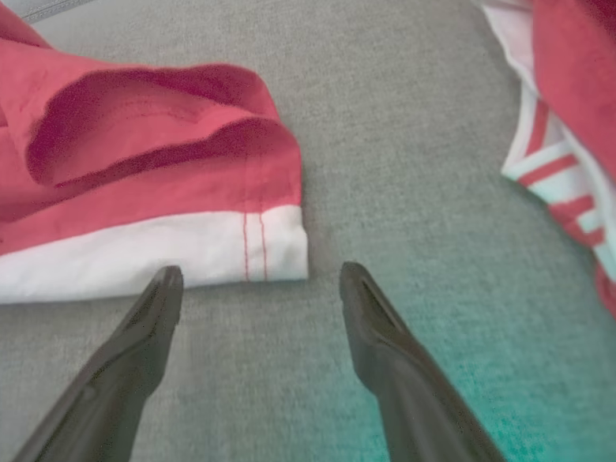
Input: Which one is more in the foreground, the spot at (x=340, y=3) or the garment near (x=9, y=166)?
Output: garment near (x=9, y=166)
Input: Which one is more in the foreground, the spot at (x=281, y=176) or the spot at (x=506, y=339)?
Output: spot at (x=506, y=339)
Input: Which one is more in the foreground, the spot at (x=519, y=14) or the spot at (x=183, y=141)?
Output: spot at (x=183, y=141)
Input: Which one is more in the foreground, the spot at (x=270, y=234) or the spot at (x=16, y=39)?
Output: spot at (x=270, y=234)
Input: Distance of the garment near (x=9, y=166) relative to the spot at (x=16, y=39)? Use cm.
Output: 6.9
